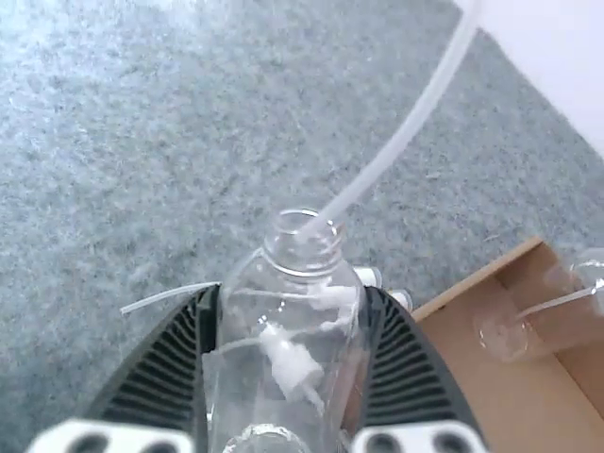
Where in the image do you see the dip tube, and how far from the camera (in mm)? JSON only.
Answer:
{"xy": [407, 129], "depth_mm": 336}

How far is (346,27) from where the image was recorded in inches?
14.79

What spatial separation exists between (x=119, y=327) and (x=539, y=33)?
0.424 metres

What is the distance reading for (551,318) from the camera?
0.273 m

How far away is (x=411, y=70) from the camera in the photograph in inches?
14.55

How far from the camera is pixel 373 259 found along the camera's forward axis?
0.276 metres

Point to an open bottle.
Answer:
(293, 269)

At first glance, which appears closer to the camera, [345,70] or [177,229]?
[177,229]

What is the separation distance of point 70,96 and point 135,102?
0.132 ft

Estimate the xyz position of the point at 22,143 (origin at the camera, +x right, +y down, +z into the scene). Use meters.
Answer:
(-0.175, -0.051, 0.258)

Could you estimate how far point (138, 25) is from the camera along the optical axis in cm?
32.3

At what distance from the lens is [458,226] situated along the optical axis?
0.993 feet

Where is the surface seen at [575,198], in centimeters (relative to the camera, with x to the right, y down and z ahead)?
(21.0, -2.3, 34.0)

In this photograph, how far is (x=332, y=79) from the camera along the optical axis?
13.49 inches

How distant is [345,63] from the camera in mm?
355

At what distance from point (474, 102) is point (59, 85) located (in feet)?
1.046

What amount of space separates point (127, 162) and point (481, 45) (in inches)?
13.31

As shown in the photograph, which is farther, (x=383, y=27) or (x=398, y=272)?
(x=383, y=27)
